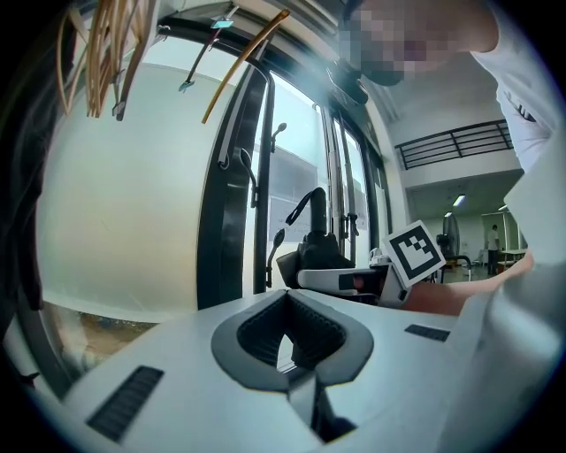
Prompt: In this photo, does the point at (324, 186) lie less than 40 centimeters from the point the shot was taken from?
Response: No

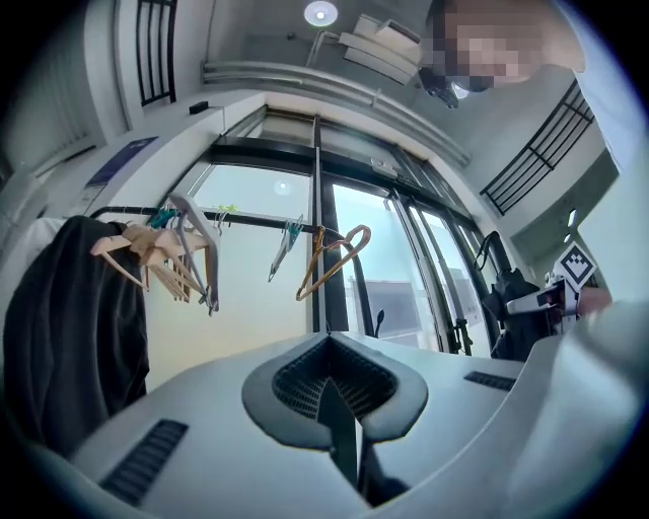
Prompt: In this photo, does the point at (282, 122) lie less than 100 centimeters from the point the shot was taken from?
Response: No

